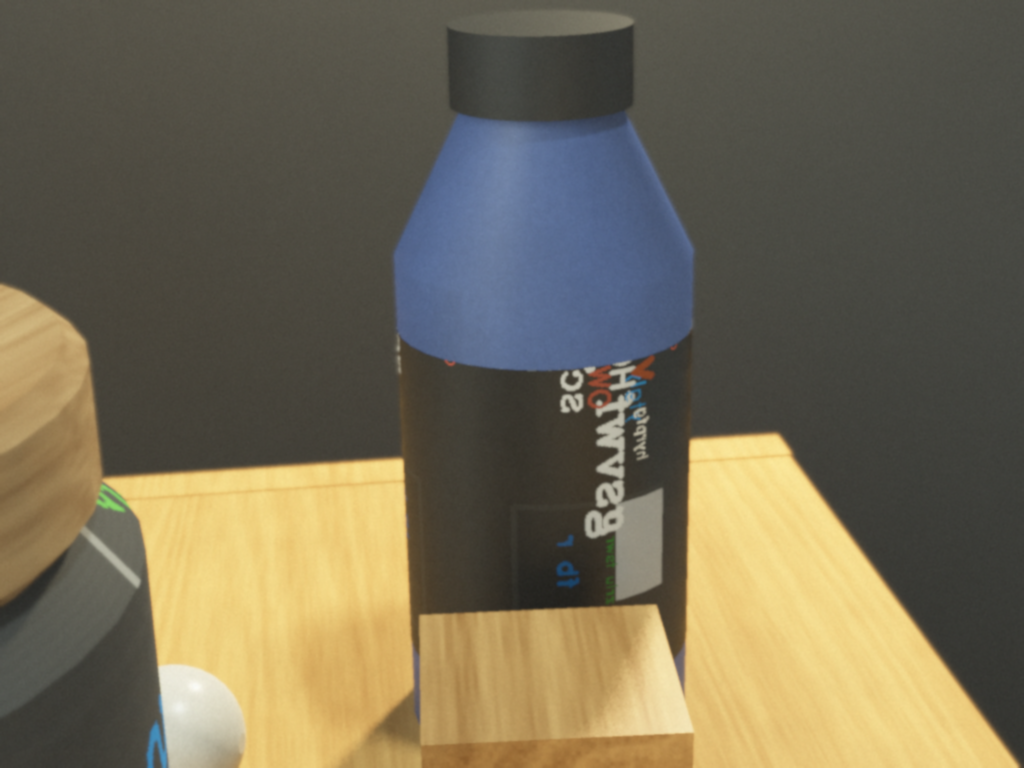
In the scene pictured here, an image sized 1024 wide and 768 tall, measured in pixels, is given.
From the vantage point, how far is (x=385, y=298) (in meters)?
0.683

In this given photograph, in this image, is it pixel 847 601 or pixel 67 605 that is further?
pixel 847 601

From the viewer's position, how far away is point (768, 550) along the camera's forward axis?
364mm

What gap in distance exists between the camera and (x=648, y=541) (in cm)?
27.6

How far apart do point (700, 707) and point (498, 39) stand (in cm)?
12.8

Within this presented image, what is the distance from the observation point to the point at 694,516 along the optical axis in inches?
15.03

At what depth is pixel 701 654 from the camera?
322 mm

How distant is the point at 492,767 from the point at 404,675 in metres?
0.091

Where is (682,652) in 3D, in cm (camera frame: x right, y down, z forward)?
(3.0, 4.8, 29.5)

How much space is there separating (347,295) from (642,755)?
466 millimetres

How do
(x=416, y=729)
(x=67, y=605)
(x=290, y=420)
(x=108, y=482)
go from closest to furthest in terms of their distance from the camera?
(x=67, y=605), (x=416, y=729), (x=108, y=482), (x=290, y=420)

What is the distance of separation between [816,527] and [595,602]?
0.115 meters

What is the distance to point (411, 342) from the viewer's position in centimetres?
27.1

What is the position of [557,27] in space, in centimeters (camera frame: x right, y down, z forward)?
(0.7, -5.6, 26.0)

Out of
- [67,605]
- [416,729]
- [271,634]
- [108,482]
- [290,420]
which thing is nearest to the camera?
[67,605]

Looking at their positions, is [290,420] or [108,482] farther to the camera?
[290,420]

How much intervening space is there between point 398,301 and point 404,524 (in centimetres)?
11.6

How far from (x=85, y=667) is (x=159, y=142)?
0.526 meters

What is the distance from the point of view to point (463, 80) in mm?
260

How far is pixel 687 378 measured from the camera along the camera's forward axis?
0.908 feet

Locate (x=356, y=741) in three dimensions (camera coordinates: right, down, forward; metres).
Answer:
(-0.028, 0.064, 0.295)

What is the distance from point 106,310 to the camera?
2.129ft

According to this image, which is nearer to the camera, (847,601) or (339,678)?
(339,678)
